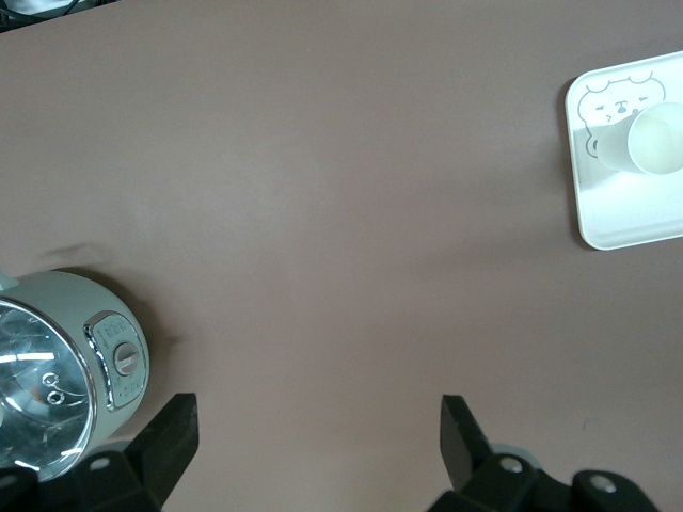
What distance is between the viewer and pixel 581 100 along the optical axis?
50.5 centimetres

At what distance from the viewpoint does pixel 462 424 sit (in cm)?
12.6

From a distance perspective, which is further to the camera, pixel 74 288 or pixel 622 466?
pixel 622 466

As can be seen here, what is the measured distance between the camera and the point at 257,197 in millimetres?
552

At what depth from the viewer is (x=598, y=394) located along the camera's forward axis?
568 mm

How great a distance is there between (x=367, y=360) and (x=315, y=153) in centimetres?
29.1

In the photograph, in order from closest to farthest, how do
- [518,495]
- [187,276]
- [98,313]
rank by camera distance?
[518,495] → [98,313] → [187,276]

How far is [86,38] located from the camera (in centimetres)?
53.1

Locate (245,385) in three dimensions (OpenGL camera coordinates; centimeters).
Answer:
(-14.3, -18.1, -59.7)

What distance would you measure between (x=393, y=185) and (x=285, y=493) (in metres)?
0.483

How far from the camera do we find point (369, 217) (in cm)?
54.7

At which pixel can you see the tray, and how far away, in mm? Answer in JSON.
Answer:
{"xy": [619, 229], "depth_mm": 526}

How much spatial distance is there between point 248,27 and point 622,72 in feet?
1.523

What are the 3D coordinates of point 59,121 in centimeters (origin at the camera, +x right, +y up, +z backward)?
(-38.4, 18.8, -55.0)

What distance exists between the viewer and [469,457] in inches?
4.50

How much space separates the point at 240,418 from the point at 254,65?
49.0cm

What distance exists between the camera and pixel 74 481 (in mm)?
100

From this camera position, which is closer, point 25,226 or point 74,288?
point 74,288
